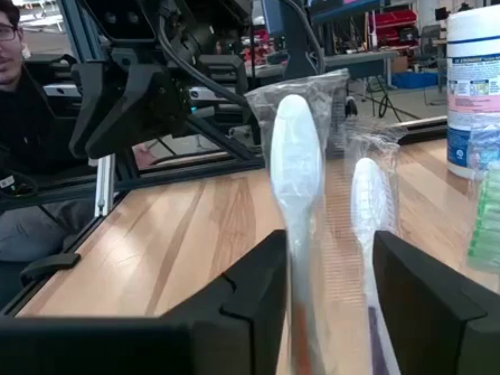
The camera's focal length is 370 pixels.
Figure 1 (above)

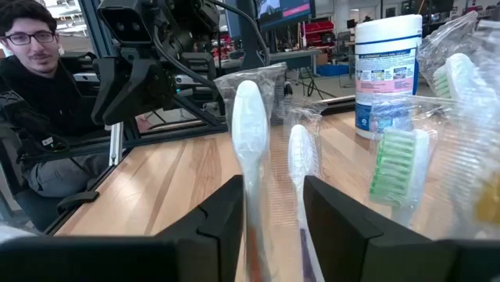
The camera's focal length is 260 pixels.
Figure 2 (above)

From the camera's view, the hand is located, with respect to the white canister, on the left.
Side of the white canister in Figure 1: right.
